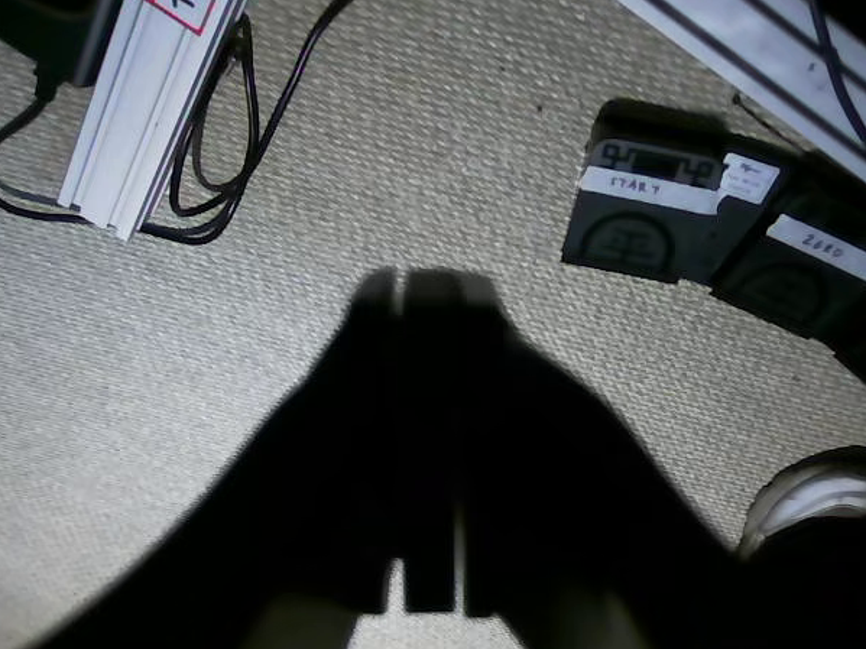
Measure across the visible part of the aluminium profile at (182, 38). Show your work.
True size ~ 6.5 cm
Edges: (118, 11), (218, 54)
Size in the image = sqrt((218 - 118)**2 + (54 - 11)**2) = 109 px
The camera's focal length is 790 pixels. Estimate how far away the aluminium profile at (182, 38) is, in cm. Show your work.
Depth = focal length * true size / size in the image = 790 * 6.5 / 109 = 47.1 cm
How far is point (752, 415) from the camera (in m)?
0.72
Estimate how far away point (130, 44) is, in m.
0.51
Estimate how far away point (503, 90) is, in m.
0.56
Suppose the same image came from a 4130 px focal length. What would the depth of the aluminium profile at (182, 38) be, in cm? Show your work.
Depth = focal length * true size / size in the image = 4130 * 6.5 / 109 = 246.3 cm
